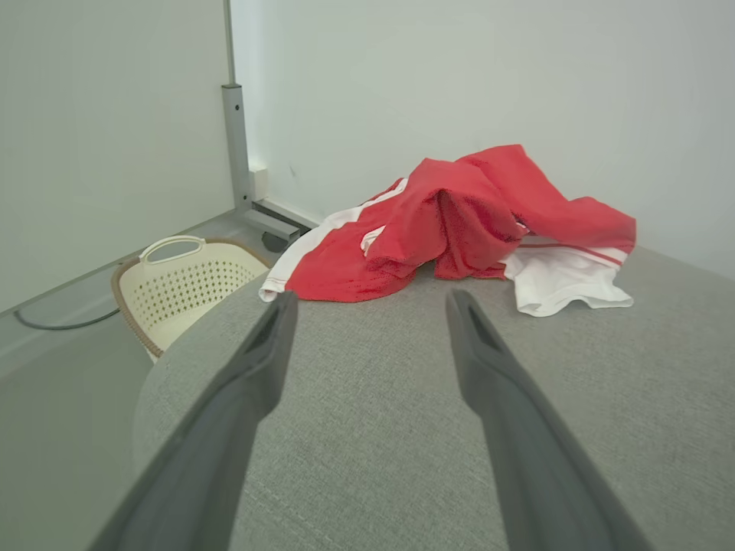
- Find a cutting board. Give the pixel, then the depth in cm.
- I can't tell, because I don't see any cutting board.
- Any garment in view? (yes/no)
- Yes.
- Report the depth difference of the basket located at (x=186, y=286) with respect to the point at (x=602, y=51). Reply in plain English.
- About 22.2 centimeters further away.
